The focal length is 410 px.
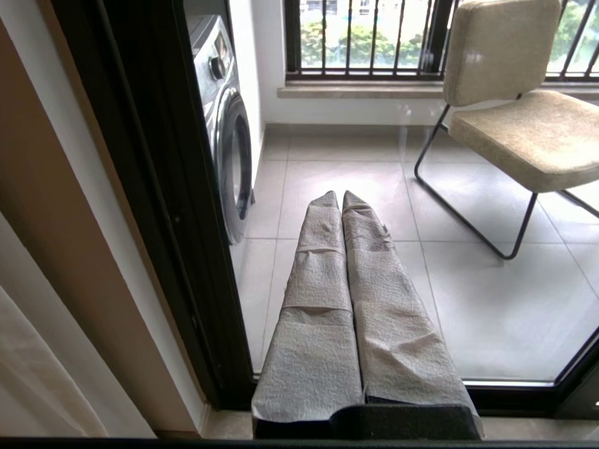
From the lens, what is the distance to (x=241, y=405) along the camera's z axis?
44.22 inches

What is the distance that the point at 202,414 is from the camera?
3.443ft

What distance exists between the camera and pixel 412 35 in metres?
2.03

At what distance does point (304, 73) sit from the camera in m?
2.15

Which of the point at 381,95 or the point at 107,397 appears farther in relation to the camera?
the point at 381,95

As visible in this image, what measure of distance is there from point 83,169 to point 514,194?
5.820 ft

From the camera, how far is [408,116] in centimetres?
213.0

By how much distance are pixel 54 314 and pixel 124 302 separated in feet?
0.32

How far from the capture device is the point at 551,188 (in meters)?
1.31

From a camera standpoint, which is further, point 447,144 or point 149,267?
point 447,144

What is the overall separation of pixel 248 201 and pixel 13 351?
896 millimetres

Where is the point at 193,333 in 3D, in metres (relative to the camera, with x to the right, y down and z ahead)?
(-0.227, 0.238, 0.878)

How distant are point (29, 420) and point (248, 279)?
0.90m

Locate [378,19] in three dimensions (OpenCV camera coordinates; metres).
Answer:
(0.388, -0.993, 1.989)

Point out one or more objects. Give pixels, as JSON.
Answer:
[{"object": "door glass", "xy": [467, 300]}]

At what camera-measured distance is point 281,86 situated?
6.797 ft

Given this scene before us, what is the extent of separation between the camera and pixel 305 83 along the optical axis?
6.920 feet

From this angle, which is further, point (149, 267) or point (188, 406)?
point (188, 406)
